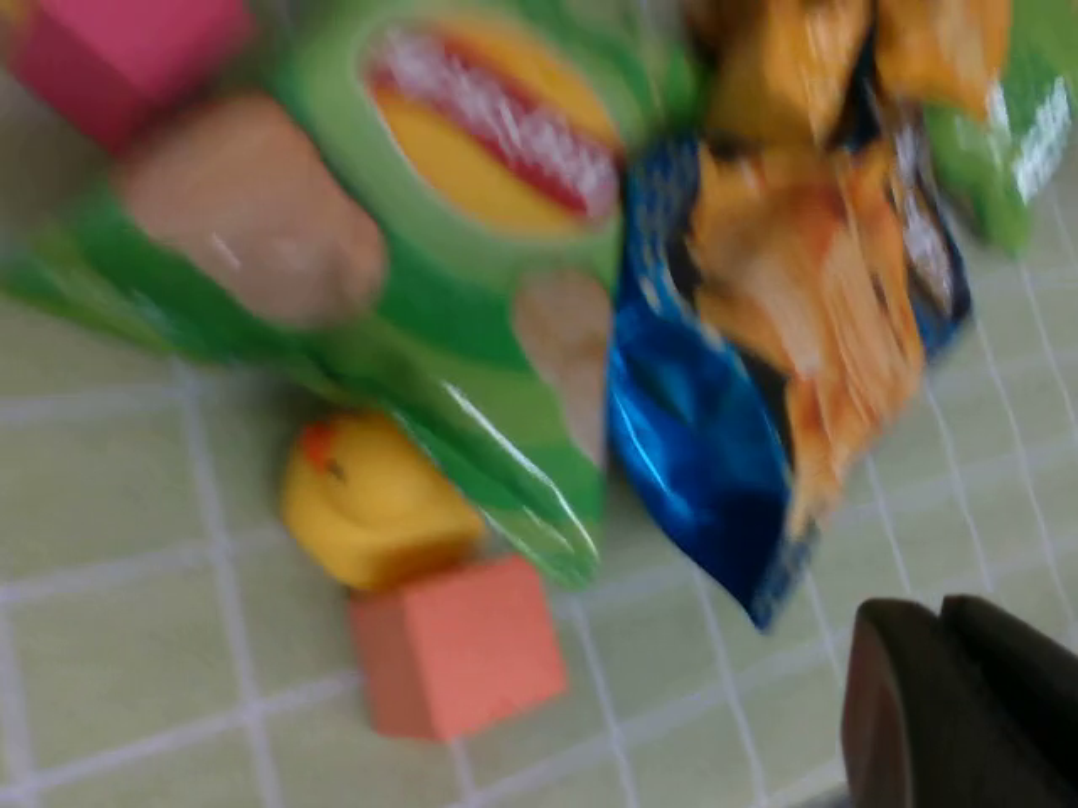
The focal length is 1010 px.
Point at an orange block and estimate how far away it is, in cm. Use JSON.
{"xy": [455, 648], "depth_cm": 23.7}
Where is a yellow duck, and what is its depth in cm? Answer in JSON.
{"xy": [374, 500], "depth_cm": 23.6}
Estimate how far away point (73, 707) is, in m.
0.22
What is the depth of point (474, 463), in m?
0.22
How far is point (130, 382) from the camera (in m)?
0.25
